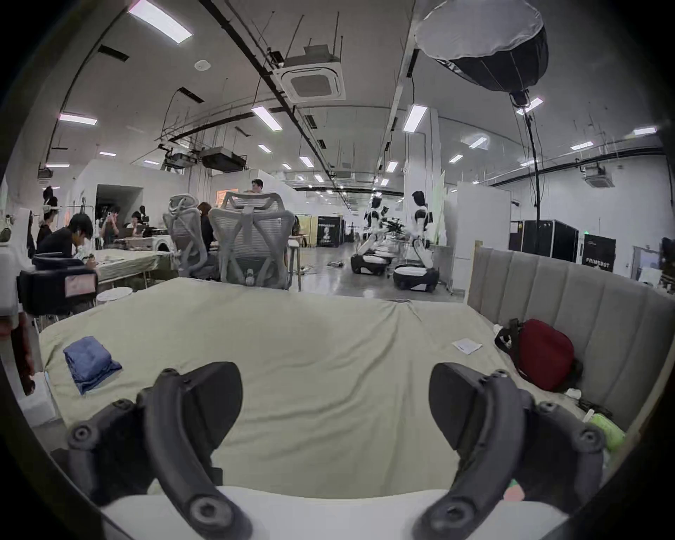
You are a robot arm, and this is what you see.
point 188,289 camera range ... 957 mm
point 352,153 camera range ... 6978 mm
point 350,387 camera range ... 425 mm
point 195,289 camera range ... 989 mm
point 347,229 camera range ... 7228 mm
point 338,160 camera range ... 7296 mm
